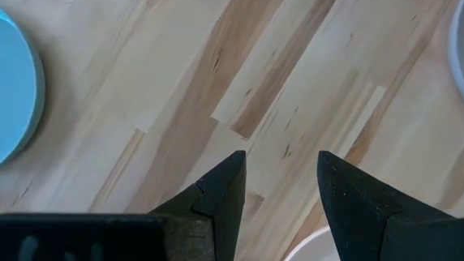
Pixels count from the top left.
From the end effector fingertips to the teal plate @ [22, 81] it is 11.6 inches.
